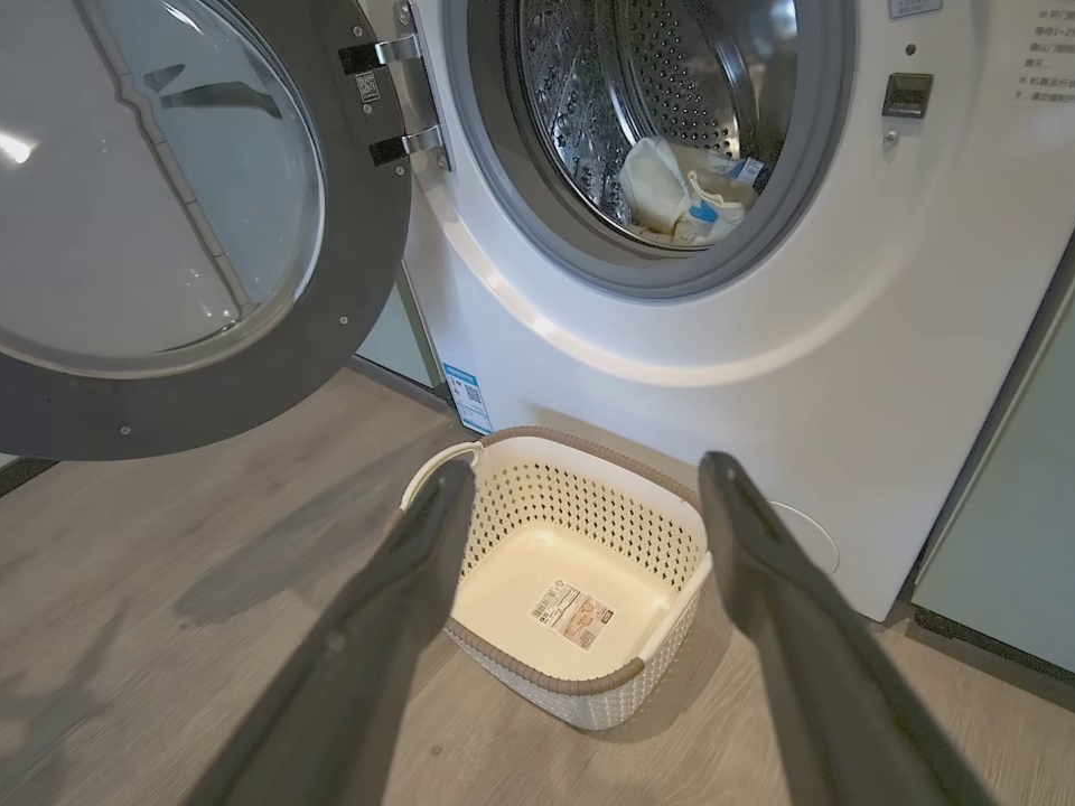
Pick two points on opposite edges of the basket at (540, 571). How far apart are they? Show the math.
True size ≈ 24.2 cm
Opposite edges: (486, 667), (609, 451)
Size in the image = √((609 − 486)² + (667 − 451)²) = 249 px
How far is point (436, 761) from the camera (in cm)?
50.3
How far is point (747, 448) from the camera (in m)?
0.502
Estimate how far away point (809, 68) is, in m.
0.315
